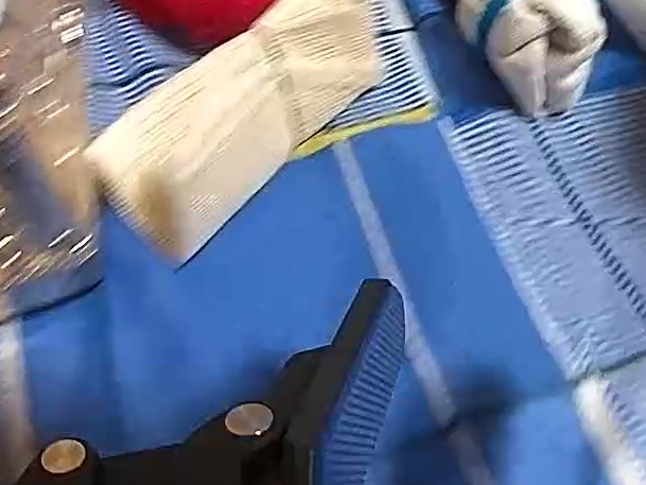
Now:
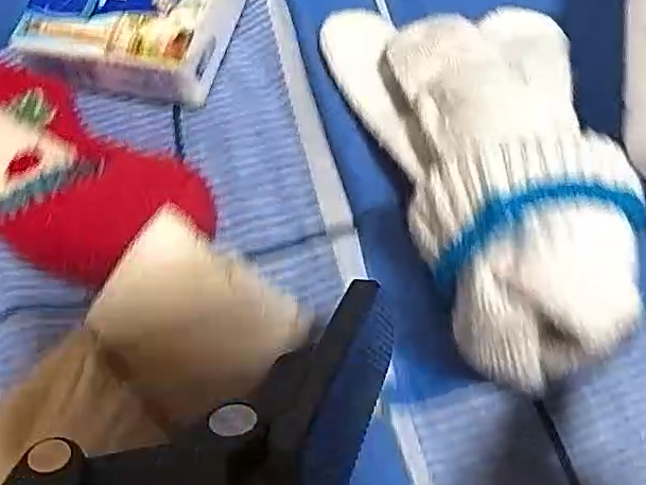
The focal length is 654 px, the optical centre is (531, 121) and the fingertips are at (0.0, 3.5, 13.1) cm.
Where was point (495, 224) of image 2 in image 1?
out of view
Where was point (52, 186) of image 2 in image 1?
out of view
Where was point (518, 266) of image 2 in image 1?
out of view
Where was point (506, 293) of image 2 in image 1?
[527, 9]
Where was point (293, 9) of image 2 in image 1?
out of view
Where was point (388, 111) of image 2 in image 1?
out of view
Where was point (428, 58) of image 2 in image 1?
out of view
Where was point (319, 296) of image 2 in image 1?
[391, 61]
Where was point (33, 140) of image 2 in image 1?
out of view
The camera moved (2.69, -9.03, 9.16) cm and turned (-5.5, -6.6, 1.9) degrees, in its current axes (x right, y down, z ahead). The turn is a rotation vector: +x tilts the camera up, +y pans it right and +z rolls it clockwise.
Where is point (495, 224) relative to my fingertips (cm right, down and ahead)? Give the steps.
Same point in image 1: out of view, so can't triangulate
Estimated depth ~ 12.8 cm
Right of the camera = (x - centre x) * depth / focal length = (495 - 531) * 12.8 / 654 = -0.7 cm
Down from the camera = (y - centre y) * depth / focal length = (224 - 121) * 12.8 / 654 = 2.0 cm
From the fingertips = (right, down, depth) - fingertips = (-0.7, 2.0, 12.8) - (0.0, 3.5, 13.1) = (-0.7, -1.5, -0.3) cm
Between the fingers? maybe
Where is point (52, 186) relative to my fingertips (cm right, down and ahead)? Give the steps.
Same point in image 1: out of view, so can't triangulate
Estimated depth ~ 13.1 cm
Right of the camera ~ -12.0 cm
Down from the camera ~ 1.6 cm
From the fingertips = (right, down, depth) - fingertips = (-12.0, 1.6, 13.1) - (0.0, 3.5, 13.1) = (-12.0, -1.9, 0.0) cm
Between the fingers? no
